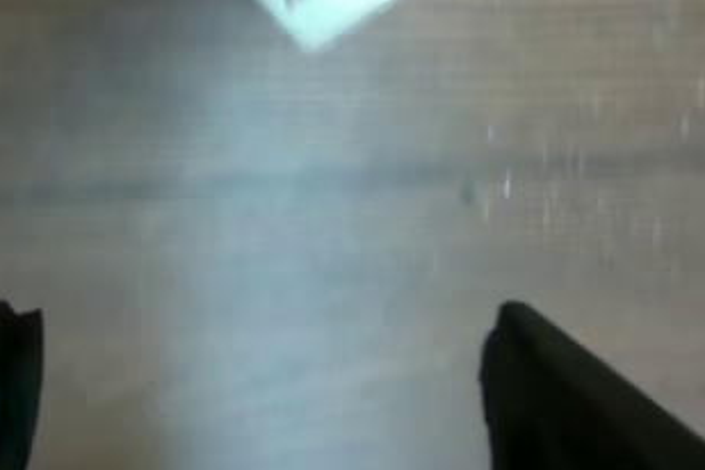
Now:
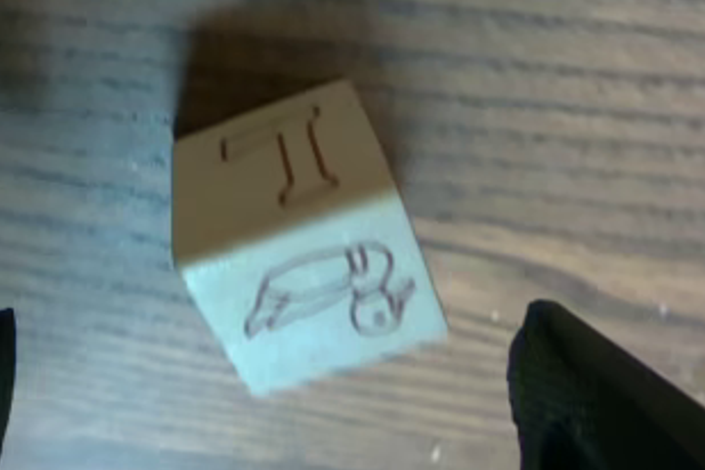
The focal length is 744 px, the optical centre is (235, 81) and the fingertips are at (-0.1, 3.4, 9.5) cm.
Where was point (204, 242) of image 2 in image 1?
out of view
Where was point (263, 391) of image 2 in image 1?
[312, 48]
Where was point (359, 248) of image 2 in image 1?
out of view
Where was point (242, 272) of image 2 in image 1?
out of view
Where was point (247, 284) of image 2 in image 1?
out of view
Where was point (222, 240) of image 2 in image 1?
out of view
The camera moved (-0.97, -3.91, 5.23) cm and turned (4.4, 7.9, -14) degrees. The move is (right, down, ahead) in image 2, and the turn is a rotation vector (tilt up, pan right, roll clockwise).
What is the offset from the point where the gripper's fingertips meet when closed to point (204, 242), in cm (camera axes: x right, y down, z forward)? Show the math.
In image 1: out of view, so can't triangulate
Estimated depth ≈ 9.9 cm
Right of the camera = (x - centre x) · depth / focal length = (204 - 235) · 9.9 / 744 = -0.4 cm
Down from the camera = (y - centre y) · depth / focal length = (242 - 81) · 9.9 / 744 = 2.1 cm
From the fingertips = (right, down, depth) - fingertips = (-0.4, 2.1, 9.9) - (-0.1, 3.4, 9.5) = (-0.3, -1.3, 0.4) cm
Is that point where the fingertips would close? maybe
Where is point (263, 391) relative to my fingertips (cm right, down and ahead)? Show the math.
In image 1: (312, 48)
Lens distortion: small
With the camera's turn undone = (312, 48) rotated by (-4.4, -7.9, 14) degrees = (209, 112)
Parallax in y = 112 - 391 = -279 px
Pixels from centre = 112 - 81 = 31 px
Depth = (focal length · move down - pixels from centre · move ahead) / parallax = (744 · (-3.91) - 31 · 5.23) / (-279) = (-2909.04 - 162.13) / (-279) = -3071.17 / (-279) = 11.0 cm
Right of the camera = (x - centre x) · depth / focal length = (263 - 235) · 11.0 / 744 = 0.4 cm
Down from the camera = (y - centre y) · depth / focal length = (391 - 81) · 11.0 / 744 = 4.6 cm
From the fingertips = (right, down, depth) - fingertips = (0.4, 4.6, 11.0) - (-0.1, 3.4, 9.5) = (0.5, 1.2, 1.5) cm
Is that point where the fingertips would close? maybe
